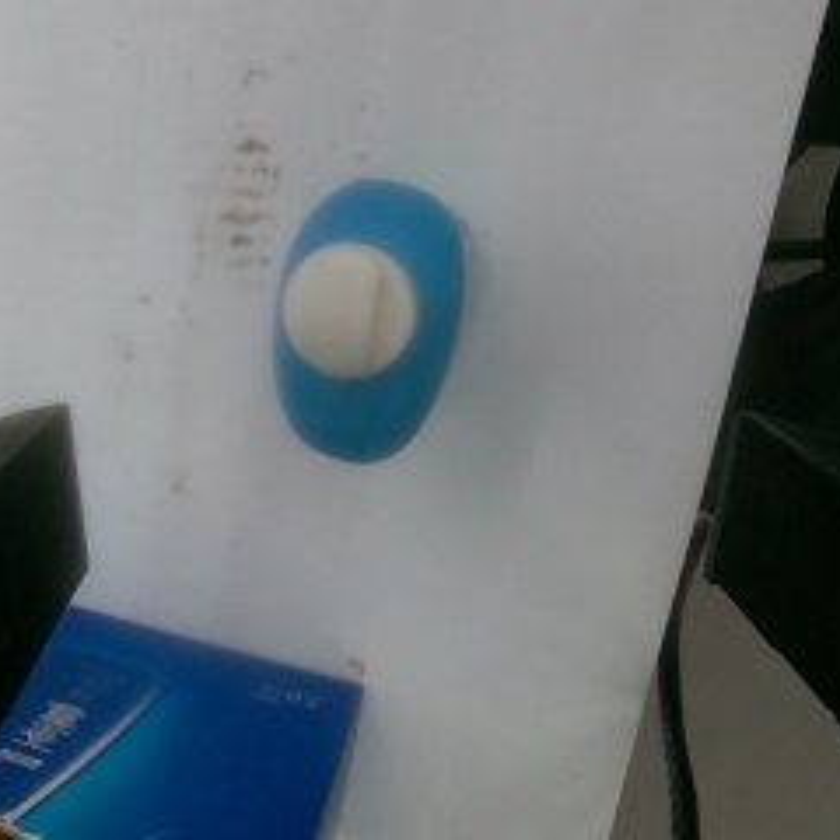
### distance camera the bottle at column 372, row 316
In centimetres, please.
18.2cm

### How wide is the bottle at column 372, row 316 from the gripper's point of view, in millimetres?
50mm

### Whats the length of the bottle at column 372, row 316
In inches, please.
3.2in

